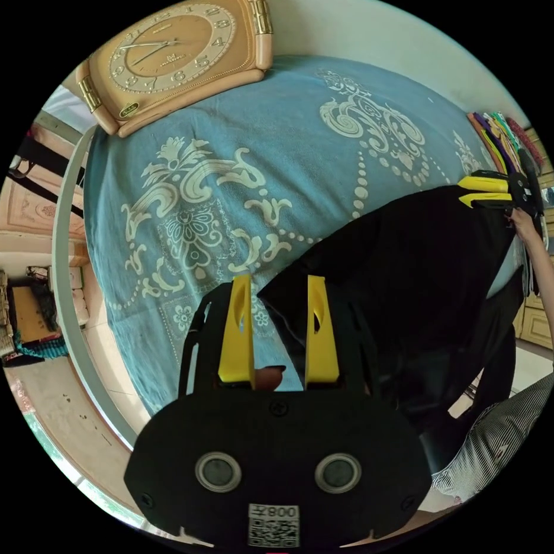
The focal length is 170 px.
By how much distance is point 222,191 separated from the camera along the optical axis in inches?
11.34

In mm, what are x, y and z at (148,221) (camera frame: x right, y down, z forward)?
(-278, -123, 288)

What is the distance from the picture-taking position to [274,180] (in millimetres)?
287

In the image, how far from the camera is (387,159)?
11.19 inches

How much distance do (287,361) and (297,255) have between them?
198 millimetres

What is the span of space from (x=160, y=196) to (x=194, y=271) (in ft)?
0.637

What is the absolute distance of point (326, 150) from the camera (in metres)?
0.286

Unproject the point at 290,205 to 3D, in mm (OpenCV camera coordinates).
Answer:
(25, -131, 289)

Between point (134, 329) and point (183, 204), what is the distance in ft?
0.999

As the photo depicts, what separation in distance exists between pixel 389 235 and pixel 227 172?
0.332 meters

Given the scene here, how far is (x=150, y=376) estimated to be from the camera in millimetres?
298

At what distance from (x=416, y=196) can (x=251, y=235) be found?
37.6 cm

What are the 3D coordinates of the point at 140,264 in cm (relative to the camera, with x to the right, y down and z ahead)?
(-29.7, -3.0, 29.1)

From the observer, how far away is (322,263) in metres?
0.266

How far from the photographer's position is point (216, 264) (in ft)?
0.957

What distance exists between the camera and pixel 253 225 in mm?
290

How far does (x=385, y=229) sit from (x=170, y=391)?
1.935 ft

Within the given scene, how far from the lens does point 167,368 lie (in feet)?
0.974
